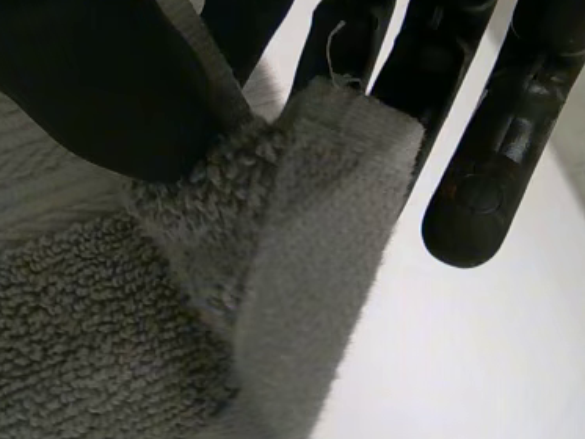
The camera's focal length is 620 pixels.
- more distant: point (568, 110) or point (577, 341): point (568, 110)
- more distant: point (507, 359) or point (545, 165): point (545, 165)
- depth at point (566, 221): 586 mm
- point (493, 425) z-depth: 339 mm
